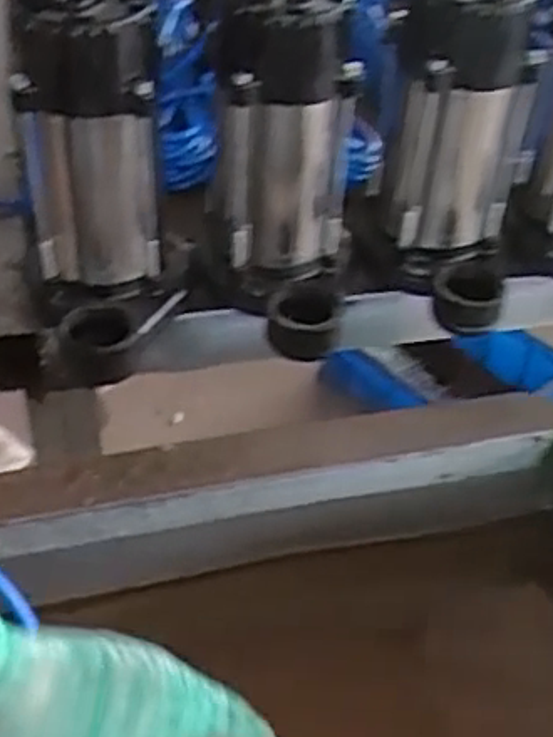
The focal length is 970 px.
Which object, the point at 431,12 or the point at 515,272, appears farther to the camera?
the point at 515,272

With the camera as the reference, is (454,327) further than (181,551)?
Yes

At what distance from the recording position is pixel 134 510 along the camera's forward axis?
23.66 inches

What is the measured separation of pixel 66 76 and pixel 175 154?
23.2cm

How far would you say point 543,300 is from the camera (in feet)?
2.69

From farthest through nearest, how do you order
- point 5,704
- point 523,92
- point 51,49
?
point 523,92
point 51,49
point 5,704

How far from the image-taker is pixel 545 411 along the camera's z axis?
0.68 m

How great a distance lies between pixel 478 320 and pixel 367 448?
15.9 centimetres

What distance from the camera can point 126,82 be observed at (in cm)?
60.9

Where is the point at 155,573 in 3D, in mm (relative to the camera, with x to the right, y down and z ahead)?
(-82, 139, 655)

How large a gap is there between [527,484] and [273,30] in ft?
1.18

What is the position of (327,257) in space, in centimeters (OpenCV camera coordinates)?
(3.9, -8.6, 74.3)

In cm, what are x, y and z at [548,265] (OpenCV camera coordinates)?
(22.4, -8.5, 79.2)

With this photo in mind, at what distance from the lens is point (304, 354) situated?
27.54 inches

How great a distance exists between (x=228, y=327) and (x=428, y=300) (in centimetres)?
15.8

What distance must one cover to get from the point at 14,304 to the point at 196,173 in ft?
0.70

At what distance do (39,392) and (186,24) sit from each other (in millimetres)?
446

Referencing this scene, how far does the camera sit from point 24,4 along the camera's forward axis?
59.2cm

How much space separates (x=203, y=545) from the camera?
64.9 centimetres

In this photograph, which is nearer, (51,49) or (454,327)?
(51,49)

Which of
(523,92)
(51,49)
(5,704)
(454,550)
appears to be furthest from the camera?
(454,550)

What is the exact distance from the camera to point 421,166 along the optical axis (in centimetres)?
71.9

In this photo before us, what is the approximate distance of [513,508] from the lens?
71.4 centimetres
